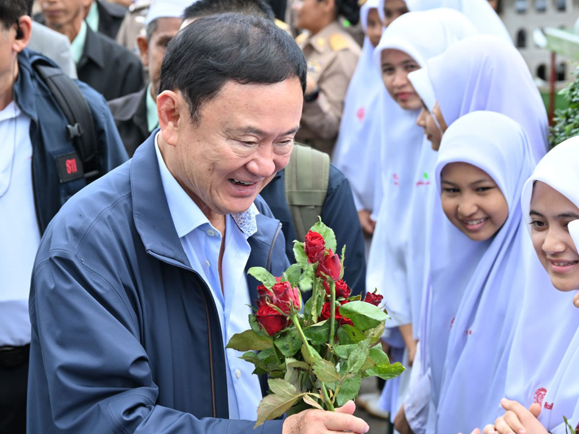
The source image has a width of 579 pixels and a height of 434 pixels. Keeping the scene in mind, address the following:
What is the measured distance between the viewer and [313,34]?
6.55 meters

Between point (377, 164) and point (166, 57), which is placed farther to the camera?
point (377, 164)

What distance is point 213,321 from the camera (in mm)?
2123

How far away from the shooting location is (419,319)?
4215mm

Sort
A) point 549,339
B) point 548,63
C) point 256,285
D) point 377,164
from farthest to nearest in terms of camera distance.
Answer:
point 548,63 → point 377,164 → point 549,339 → point 256,285

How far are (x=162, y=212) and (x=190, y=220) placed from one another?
7 centimetres

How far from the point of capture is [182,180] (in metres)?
2.17

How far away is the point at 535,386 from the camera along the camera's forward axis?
9.48ft

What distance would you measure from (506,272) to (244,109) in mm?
1635

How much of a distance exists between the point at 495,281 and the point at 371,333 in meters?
1.47

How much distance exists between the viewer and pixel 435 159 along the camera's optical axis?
4.48 metres

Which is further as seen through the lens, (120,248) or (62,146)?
(62,146)

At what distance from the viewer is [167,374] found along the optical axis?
6.79ft

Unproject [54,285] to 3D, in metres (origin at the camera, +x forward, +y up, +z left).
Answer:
(1.98, -0.14, 0.49)

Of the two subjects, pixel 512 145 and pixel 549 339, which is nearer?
pixel 549 339

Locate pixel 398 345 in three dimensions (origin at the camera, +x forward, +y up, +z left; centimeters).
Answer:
(466, -62, -53)

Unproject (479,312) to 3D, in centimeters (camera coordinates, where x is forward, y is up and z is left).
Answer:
(332, -33, -65)

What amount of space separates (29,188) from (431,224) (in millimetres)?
1619

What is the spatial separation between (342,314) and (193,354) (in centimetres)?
36

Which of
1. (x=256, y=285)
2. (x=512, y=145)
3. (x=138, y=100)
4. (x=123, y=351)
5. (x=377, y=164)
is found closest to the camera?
(x=123, y=351)

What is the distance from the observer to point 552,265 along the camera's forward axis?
279 centimetres

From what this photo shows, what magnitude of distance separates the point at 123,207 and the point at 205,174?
20cm

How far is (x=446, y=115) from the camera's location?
164 inches
